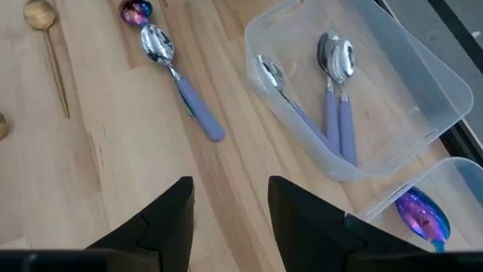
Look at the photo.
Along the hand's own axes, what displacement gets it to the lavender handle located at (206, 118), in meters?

left: 0.012 m / down: 0.051 m / forward: 0.242 m

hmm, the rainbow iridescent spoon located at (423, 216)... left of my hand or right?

right

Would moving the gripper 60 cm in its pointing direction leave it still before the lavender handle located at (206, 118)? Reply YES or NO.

NO

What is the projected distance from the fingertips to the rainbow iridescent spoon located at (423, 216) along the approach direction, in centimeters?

approximately 16.0 cm

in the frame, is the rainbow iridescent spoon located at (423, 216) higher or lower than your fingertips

lower

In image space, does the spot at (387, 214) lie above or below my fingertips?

below

